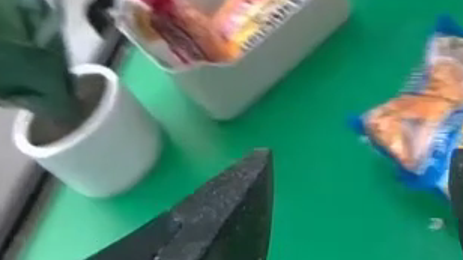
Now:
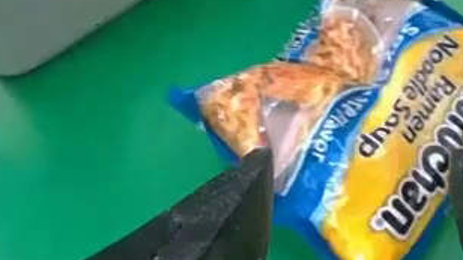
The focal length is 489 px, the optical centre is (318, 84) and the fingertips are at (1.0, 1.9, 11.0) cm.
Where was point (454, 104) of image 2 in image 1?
out of view
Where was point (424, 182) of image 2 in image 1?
out of view
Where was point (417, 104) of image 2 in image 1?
out of view
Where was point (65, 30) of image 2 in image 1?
[257, 88]
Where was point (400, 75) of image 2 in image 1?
out of view
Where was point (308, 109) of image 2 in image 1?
[428, 122]
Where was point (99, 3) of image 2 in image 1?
[277, 68]
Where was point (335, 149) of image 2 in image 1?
[450, 144]
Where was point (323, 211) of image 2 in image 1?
[446, 178]
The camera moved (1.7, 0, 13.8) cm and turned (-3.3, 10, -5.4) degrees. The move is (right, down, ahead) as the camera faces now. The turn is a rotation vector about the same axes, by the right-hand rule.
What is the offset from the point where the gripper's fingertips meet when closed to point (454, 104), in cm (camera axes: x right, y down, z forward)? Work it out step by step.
Same point in image 1: out of view, so can't triangulate
Depth ≈ 18.7 cm
Right of the camera = (x − centre x) × depth ÷ focal length = (454 − 318) × 18.7 ÷ 489 = 5.2 cm
Down from the camera = (y − centre y) × depth ÷ focal length = (104 − 84) × 18.7 ÷ 489 = 0.8 cm
Offset = (right, down, depth) − fingertips = (5.2, 0.8, 18.7) − (1.0, 1.9, 11.0) = (4.2, -1.1, 7.7) cm
Would closing now pinch that exact spot? no
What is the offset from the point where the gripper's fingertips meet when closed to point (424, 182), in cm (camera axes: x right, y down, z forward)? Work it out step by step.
Same point in image 1: out of view, so can't triangulate
Depth ≈ 17.6 cm
Right of the camera = (x − centre x) × depth ÷ focal length = (424 − 318) × 17.6 ÷ 489 = 3.8 cm
Down from the camera = (y − centre y) × depth ÷ focal length = (182 − 84) × 17.6 ÷ 489 = 3.5 cm
Offset = (right, down, depth) − fingertips = (3.8, 3.5, 17.6) − (1.0, 1.9, 11.0) = (2.8, 1.6, 6.6) cm
Would closing now pinch that exact spot? no
